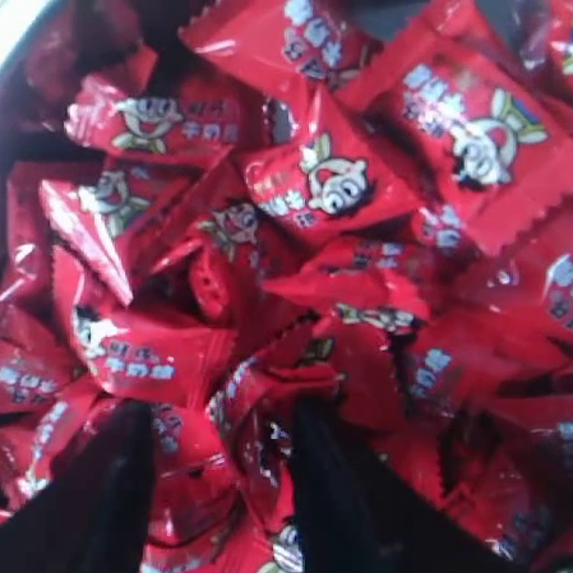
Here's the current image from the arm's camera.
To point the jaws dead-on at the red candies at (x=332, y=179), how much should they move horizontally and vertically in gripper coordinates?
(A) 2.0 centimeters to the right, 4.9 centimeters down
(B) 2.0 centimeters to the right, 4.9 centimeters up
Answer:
B
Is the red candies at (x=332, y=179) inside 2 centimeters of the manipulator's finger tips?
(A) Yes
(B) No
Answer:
B
